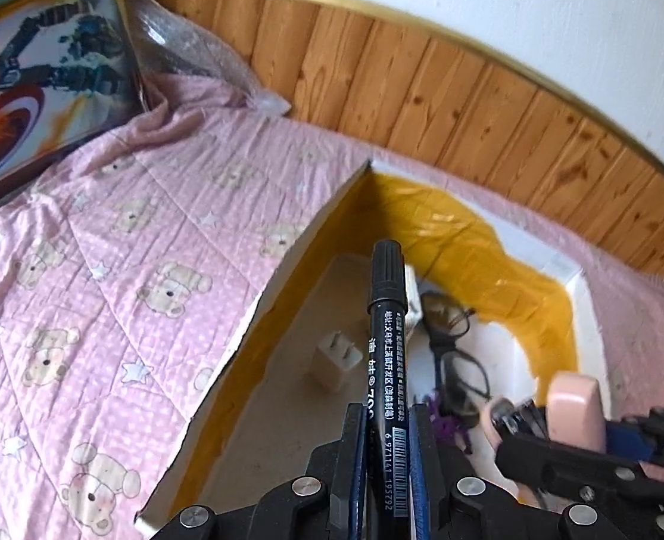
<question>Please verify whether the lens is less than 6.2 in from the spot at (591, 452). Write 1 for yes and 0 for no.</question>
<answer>1</answer>
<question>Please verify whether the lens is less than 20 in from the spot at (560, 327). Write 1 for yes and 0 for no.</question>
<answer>1</answer>
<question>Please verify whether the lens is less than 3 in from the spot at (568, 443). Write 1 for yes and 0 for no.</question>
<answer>0</answer>
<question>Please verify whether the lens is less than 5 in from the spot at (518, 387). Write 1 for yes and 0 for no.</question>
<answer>0</answer>
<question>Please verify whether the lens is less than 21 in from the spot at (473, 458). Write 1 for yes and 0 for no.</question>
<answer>1</answer>
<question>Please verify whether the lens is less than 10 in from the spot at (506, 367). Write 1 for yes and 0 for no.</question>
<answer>0</answer>
